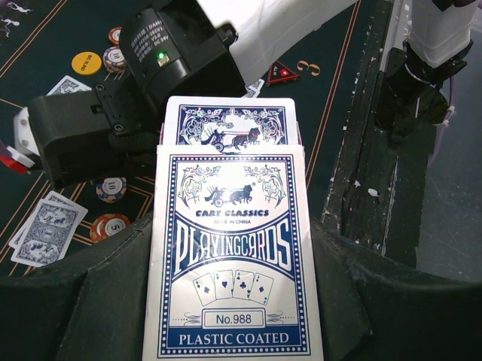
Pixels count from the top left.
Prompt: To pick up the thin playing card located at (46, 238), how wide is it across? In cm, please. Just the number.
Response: 6.4

